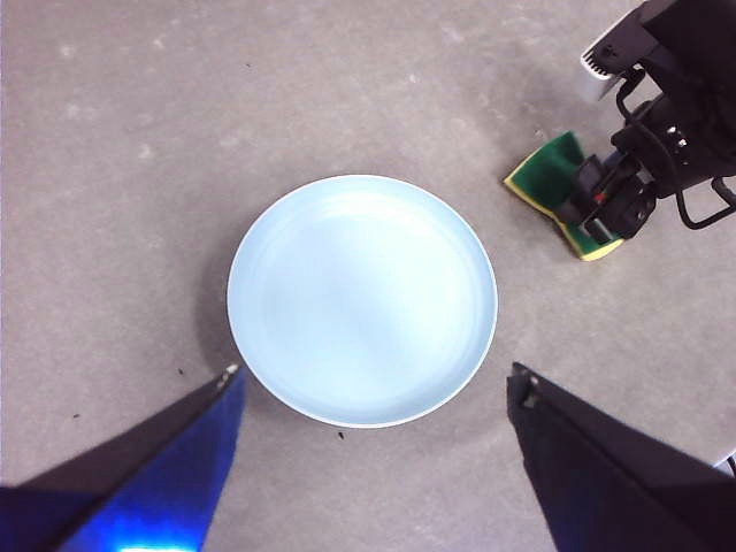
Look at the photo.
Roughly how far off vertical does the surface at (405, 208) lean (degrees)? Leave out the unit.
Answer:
56
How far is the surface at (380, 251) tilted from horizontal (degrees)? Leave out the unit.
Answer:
1
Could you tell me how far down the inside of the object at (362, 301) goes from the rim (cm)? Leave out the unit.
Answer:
2.0
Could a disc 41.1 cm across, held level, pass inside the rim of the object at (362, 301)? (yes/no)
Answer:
no
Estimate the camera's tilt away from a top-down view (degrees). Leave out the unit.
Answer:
24
